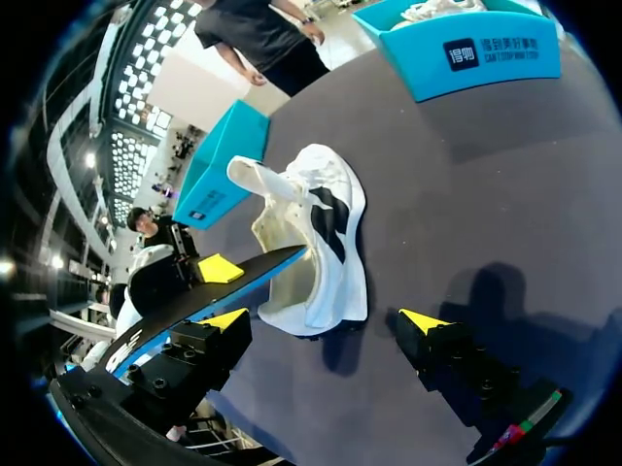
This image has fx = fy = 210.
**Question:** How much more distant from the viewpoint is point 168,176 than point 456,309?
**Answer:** Roughly 539.4 cm.

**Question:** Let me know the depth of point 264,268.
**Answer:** Roughly 16.2 cm.

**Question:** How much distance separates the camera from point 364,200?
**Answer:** Roughly 28.4 cm.

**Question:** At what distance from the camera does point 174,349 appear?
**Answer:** Roughly 5.5 cm.

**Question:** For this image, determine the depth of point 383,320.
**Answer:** Roughly 22.5 cm.

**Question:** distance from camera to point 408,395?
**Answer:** Roughly 17.4 cm.

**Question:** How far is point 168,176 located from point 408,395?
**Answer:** Roughly 826.7 cm.

